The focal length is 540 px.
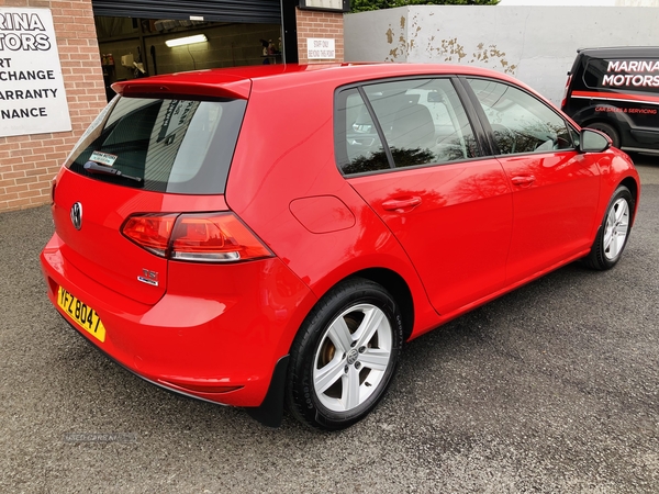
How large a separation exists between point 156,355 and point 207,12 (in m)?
7.03

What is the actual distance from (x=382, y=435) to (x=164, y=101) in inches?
69.3

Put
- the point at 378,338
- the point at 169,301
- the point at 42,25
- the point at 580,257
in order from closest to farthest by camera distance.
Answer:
the point at 169,301
the point at 378,338
the point at 580,257
the point at 42,25

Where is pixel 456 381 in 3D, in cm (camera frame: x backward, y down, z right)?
(-285, 71, 67)

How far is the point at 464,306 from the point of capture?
296cm

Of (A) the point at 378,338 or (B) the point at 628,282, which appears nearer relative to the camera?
(A) the point at 378,338

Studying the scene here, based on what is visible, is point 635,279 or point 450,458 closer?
point 450,458

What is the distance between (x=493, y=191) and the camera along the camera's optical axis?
2.89 m

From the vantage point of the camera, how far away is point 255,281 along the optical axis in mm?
1976

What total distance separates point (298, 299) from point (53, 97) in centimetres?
562

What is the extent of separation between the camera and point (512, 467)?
7.34 ft

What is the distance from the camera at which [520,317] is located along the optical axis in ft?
11.8

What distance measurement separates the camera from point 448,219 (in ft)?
8.70

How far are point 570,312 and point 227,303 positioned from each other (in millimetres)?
2640

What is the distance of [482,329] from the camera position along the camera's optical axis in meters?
3.42

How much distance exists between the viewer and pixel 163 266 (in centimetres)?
200

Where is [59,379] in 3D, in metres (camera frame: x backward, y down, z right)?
(-2.85, 0.70, -1.42)

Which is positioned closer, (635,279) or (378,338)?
(378,338)

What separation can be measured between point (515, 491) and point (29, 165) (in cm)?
627

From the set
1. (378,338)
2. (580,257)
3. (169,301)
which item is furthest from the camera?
(580,257)

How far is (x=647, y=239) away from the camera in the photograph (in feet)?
17.3

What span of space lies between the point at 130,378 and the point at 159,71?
1265cm

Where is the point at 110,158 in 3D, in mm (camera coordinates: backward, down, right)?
(-2352, -385, -953)
